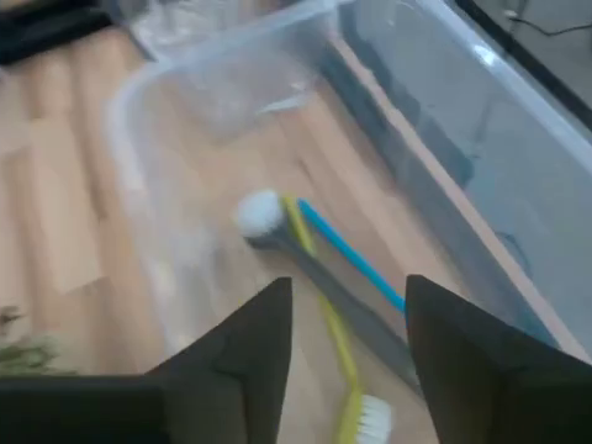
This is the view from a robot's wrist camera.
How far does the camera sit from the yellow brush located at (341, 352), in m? 0.271 m
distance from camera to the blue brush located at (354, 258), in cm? 30.0 cm
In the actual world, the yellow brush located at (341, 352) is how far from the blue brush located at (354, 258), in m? 0.069 m
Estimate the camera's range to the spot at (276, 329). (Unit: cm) 7.8 cm
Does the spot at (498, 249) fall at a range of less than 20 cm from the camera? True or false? False
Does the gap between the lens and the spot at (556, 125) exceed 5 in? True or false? True
